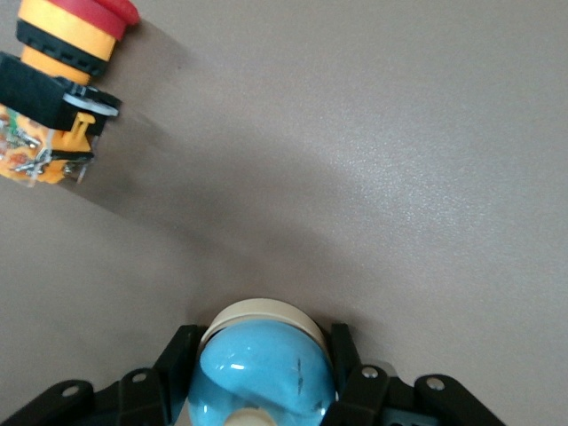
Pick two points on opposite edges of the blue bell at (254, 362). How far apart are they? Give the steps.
Physical size ≈ 5.2 cm
Edge pixels: (196, 362), (331, 362)
Apparent size = 331 - 196 = 135 px
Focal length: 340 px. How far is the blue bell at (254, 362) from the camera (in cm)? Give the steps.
Distance from the camera = focal length × physical size / apparent size = 340 × 5.2 / 135 = 13.1 cm
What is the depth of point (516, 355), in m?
0.149
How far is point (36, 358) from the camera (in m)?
0.157
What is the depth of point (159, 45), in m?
0.141
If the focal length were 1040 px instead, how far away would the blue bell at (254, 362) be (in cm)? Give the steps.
Distance from the camera = focal length × physical size / apparent size = 1040 × 5.2 / 135 = 40.1 cm
